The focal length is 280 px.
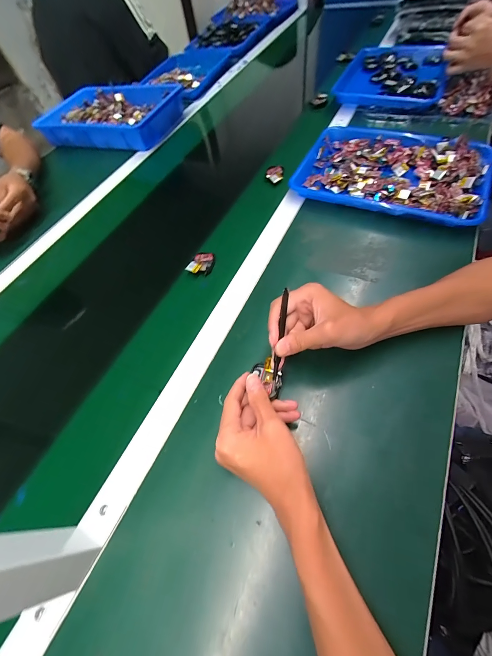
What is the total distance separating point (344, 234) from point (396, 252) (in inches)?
3.68

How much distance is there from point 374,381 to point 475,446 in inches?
8.18

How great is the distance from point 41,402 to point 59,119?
2.604ft

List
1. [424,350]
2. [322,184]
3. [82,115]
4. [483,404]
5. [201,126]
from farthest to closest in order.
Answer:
[201,126]
[82,115]
[483,404]
[322,184]
[424,350]

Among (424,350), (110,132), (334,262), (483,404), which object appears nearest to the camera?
(424,350)

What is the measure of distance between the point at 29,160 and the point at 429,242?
0.938m

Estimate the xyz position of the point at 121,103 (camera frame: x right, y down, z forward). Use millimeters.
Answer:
(-373, -673, 865)

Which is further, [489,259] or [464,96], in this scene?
[464,96]

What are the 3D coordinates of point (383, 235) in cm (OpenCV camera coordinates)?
(23.9, -15.9, 49.3)

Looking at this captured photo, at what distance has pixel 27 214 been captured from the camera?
63.0 centimetres

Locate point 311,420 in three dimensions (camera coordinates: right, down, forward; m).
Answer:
(0.080, 0.112, 0.340)

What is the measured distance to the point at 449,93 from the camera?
2.182 ft

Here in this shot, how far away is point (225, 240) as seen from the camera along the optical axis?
0.524 meters

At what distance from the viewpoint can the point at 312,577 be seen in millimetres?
216

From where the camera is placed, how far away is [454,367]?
1.138ft

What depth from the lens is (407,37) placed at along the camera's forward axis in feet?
2.966

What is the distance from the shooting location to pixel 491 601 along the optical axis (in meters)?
0.294

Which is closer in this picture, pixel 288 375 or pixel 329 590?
pixel 329 590

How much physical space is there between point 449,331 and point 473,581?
0.278m

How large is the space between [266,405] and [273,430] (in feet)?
0.096

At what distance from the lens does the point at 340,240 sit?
499mm

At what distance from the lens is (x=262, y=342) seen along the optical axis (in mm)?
410
